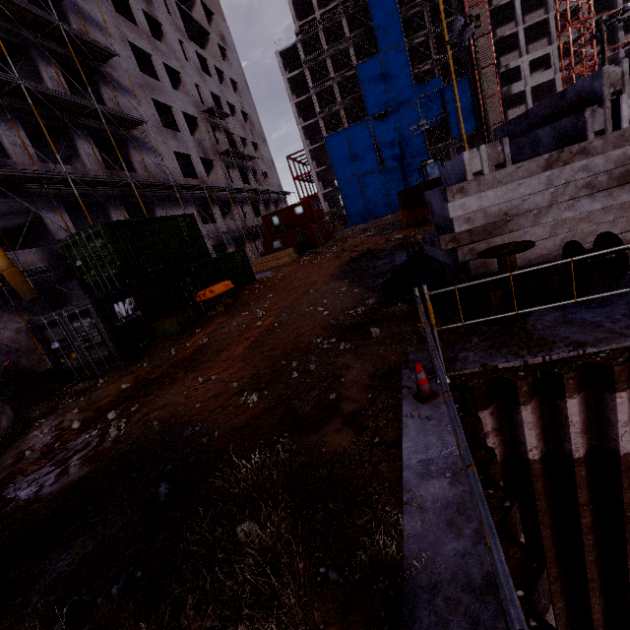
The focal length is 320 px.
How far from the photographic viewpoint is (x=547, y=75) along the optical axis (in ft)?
158

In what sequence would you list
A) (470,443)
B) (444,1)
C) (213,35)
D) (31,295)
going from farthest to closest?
(444,1)
(213,35)
(31,295)
(470,443)

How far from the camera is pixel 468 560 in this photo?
2.26m

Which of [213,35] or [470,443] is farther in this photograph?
[213,35]

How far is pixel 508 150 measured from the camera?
5.78 meters

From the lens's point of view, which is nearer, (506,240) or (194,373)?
(506,240)

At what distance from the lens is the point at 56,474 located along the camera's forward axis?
557 cm

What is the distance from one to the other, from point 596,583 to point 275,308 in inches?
397

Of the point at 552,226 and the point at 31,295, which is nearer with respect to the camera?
the point at 552,226

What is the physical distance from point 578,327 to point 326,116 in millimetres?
63433

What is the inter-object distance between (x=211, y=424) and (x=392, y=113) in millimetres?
60306

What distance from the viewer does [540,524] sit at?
452 centimetres

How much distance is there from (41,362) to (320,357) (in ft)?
45.7

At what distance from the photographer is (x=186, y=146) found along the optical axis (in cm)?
2808

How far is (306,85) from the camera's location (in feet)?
200

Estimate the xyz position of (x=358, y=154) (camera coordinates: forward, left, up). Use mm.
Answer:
(55312, -7692, 28261)

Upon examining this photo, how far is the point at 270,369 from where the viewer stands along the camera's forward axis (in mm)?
6770

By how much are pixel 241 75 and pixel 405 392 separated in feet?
185

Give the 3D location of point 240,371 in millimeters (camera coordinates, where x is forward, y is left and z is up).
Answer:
(7137, 1684, -1282)

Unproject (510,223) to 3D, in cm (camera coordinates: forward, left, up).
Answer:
(614, -381, 177)

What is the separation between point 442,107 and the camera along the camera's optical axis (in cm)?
5106

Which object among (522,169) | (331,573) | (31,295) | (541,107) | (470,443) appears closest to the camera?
(331,573)

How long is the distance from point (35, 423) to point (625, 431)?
1206 centimetres
